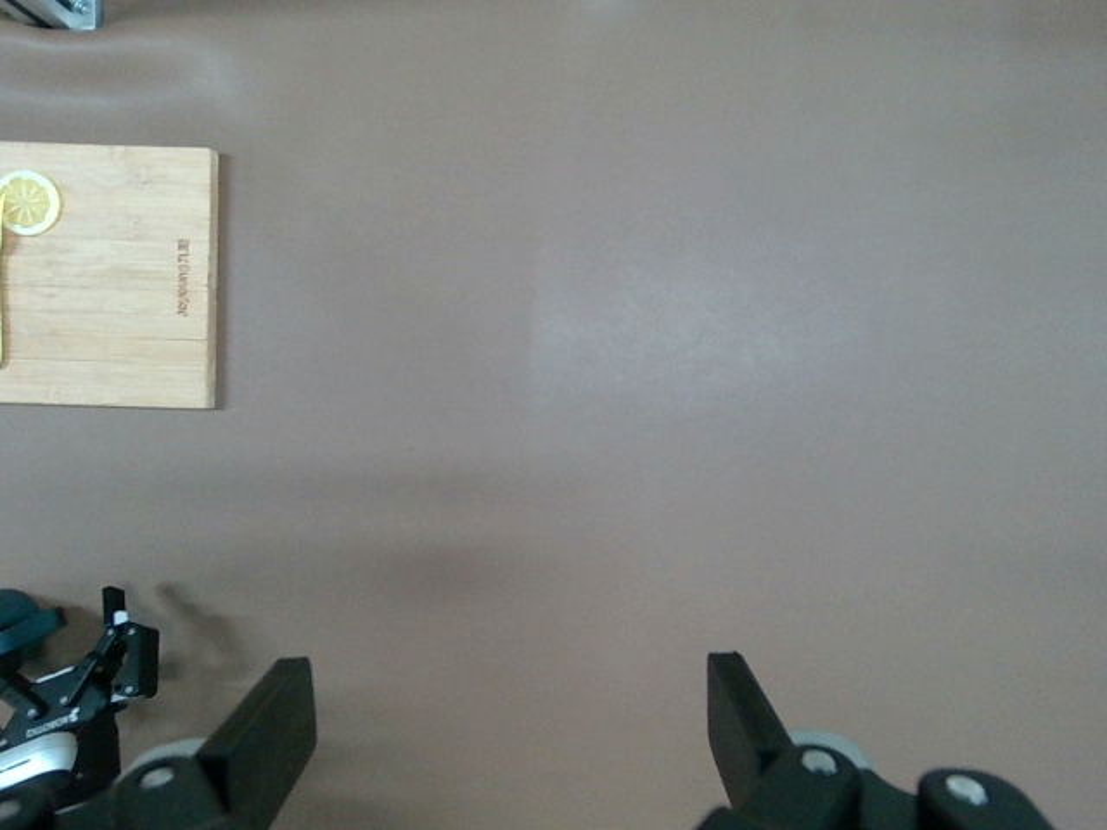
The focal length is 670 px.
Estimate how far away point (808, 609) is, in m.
0.627
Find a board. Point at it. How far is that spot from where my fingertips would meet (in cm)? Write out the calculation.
Where the fingertips would meet: at (513, 661), depth: about 16.4 cm
Board: at (109, 294), depth: about 60.6 cm
Forward = object depth - fingertip depth = 60.6 - 16.4 = 44.2 cm
Right of the fingertips: about -39.8 cm
Down from the fingertips: about -17.2 cm
Straight-line distance = sqrt(forward^2 + right^2 + down^2) = sqrt(44.2^2 + (-39.8)^2 + (-17.2)^2) = 61.9 cm
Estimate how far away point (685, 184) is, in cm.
61.3
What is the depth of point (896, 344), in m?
0.616
